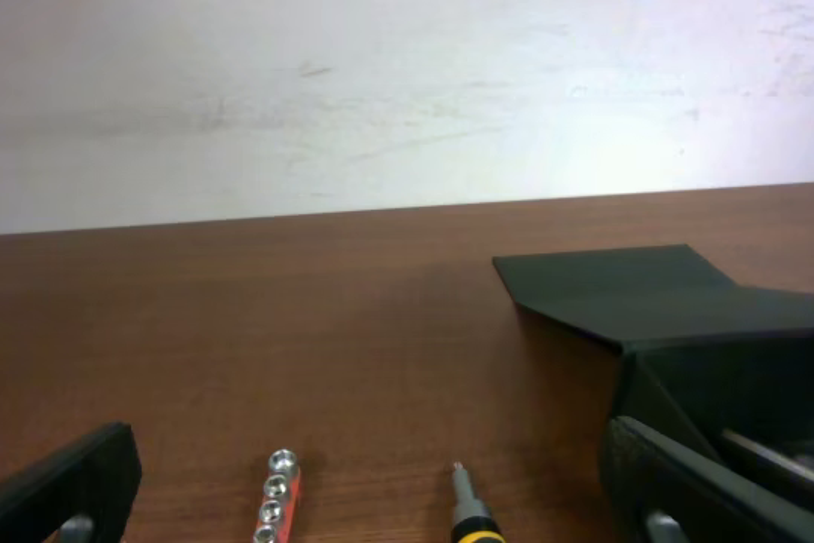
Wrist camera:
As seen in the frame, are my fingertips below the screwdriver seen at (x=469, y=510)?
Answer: no
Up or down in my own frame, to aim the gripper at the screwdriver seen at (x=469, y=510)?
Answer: down
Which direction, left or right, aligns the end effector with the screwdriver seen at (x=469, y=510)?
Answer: right
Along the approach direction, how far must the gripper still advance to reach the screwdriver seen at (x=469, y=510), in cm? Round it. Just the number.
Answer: 10
